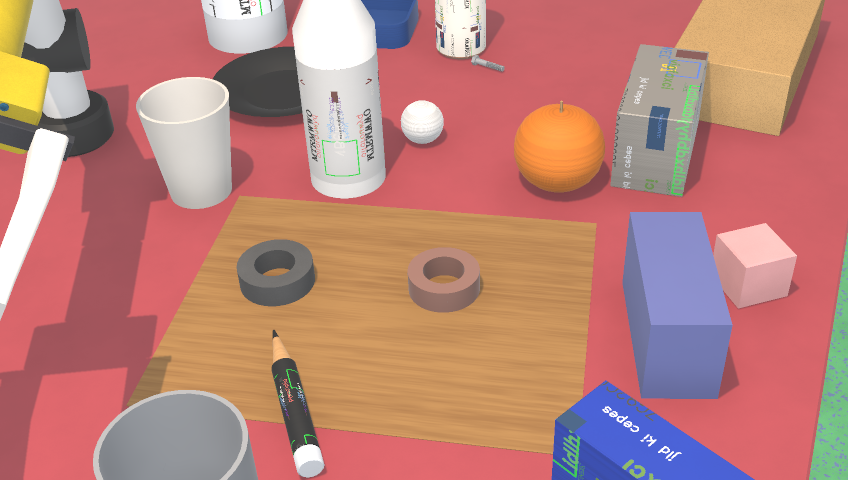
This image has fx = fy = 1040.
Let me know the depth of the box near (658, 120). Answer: 85.0cm.
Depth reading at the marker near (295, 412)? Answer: 68.5cm.
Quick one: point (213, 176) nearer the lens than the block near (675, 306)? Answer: No.
